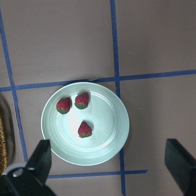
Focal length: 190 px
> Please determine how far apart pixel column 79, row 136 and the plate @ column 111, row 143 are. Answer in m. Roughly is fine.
Approx. 0.08 metres
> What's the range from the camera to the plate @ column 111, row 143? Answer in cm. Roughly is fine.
Approx. 45 centimetres
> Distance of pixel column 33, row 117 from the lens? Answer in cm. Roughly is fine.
Approx. 45 centimetres
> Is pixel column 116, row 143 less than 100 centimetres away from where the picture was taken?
Yep
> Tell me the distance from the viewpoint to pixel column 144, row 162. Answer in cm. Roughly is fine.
Approx. 48 centimetres
